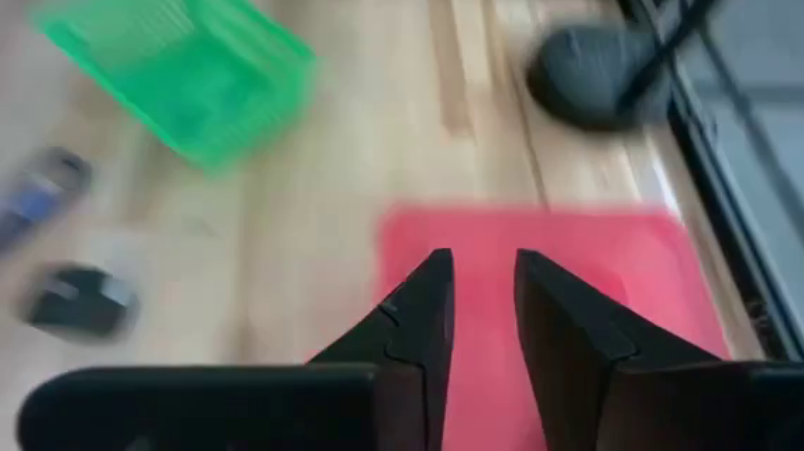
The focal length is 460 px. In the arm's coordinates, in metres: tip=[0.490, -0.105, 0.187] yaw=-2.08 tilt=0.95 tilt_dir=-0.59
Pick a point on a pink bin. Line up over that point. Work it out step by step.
Pink bin: pixel (487, 282)
Where the gripper would land: (430, 406)
Offset right in the image ≈ 0.037 m
Offset up in the image ≈ 0.079 m
Image right, in the arm's axes = (cos(yaw), sin(yaw)) = (cos(-2.08), sin(-2.08)) = (-0.487, -0.873)
Image up, in the arm's axes = (-sin(yaw), cos(yaw)) = (0.873, -0.487)
Move = offset right × image right + offset up × image up = 0.037 × (-0.487, -0.873) + 0.079 × (0.873, -0.487) = (0.051, -0.071) m
Goal = tip + move = (0.490, -0.105) + (0.051, -0.071) = (0.541, -0.176) m
Distance to move = √(0.051² + (-0.071)²) = 0.087 m
Lined up before the move (within 0.02 m)? 0.087 ≥ 0.02, so no
